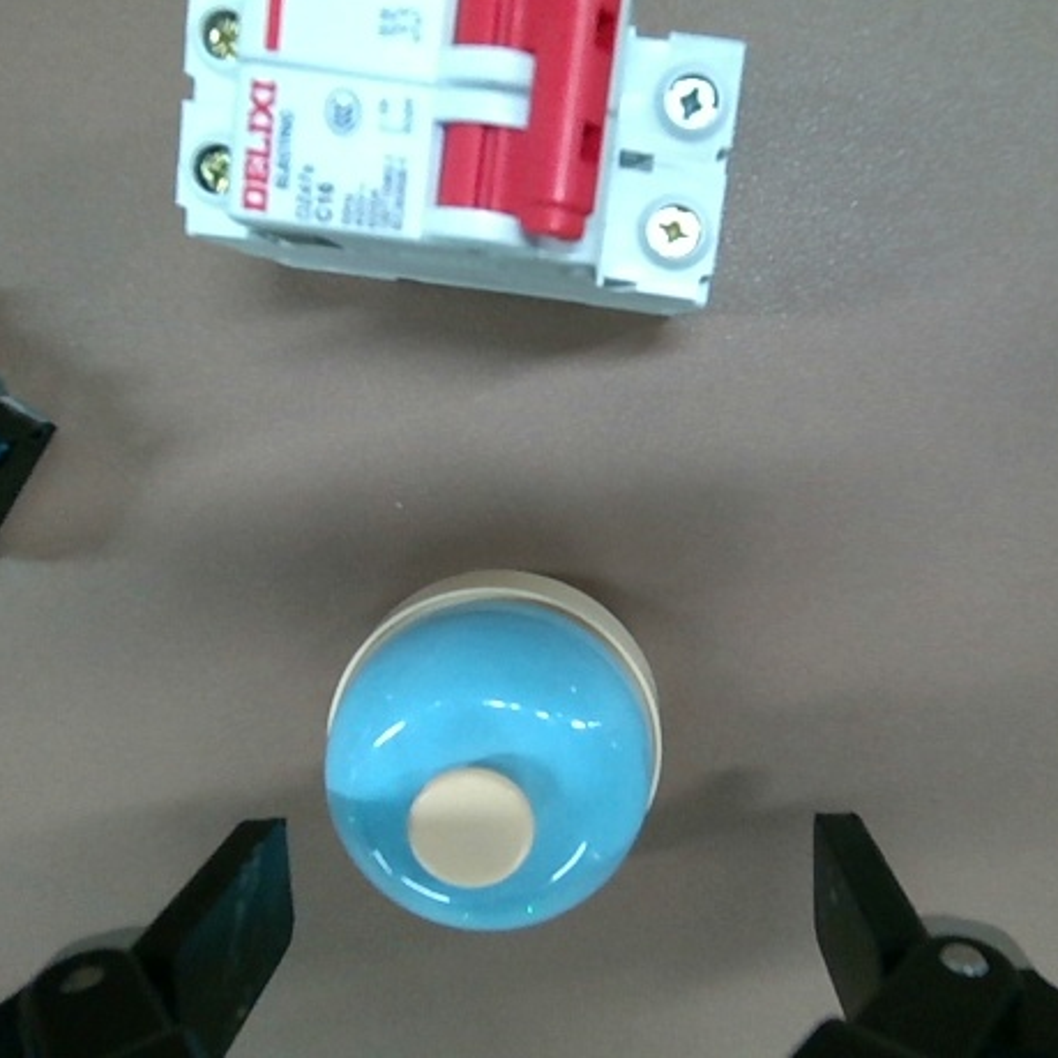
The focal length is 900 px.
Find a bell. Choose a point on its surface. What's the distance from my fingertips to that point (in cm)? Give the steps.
Where the fingertips would meet: pixel (550, 833), depth: about 16.4 cm
Bell: pixel (496, 782), depth: about 14.2 cm
Ahead = object depth - fingertip depth = 14.2 - 16.4 = -2.2 cm
Right of the fingertips: about -0.7 cm
Down from the fingertips: about -1.6 cm
Straight-line distance = sqrt(ahead^2 + right^2 + down^2) = sqrt((-2.2)^2 + (-0.7)^2 + (-1.6)^2) = 2.8 cm
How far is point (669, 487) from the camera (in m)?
0.17
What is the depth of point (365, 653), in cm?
16.5
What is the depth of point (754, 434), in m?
0.17
